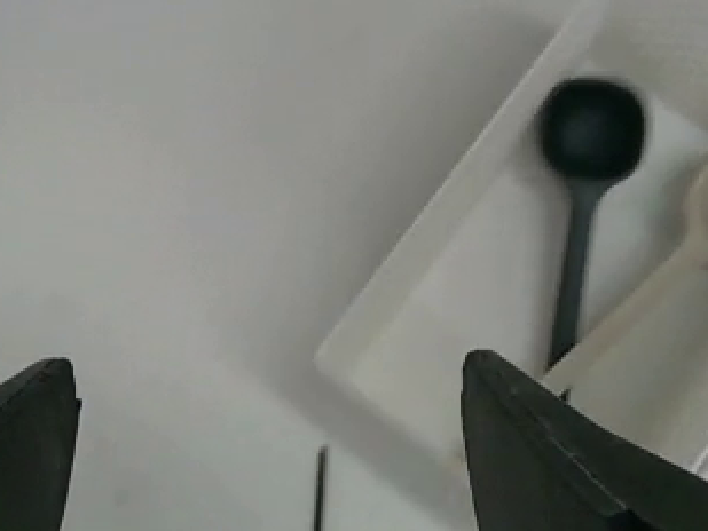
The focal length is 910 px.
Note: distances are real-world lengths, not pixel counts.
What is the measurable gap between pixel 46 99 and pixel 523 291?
247 mm

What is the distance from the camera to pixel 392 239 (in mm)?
411

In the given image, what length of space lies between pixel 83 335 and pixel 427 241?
0.537 ft

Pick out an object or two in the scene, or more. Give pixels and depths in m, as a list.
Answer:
- black spoon [583,161]: 0.380 m
- table [138,46]: 0.439 m
- box [480,264]: 0.402 m

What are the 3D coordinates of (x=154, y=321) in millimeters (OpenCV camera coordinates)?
(-92, 26, 412)

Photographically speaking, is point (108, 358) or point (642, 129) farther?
point (108, 358)

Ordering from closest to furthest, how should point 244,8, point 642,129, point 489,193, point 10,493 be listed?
point 10,493 < point 642,129 < point 489,193 < point 244,8

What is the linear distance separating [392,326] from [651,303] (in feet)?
0.362

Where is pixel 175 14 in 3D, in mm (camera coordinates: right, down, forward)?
(-88, -123, 440)

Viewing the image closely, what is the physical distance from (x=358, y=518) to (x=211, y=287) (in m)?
0.121

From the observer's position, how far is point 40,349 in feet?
1.360

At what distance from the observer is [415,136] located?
41.8cm

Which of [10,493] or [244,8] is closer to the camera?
[10,493]

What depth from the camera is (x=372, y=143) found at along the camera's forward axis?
419 millimetres

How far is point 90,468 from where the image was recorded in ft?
1.321

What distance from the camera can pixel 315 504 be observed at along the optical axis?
39.2 cm

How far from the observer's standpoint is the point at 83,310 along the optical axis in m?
0.416

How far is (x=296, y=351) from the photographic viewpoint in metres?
0.405
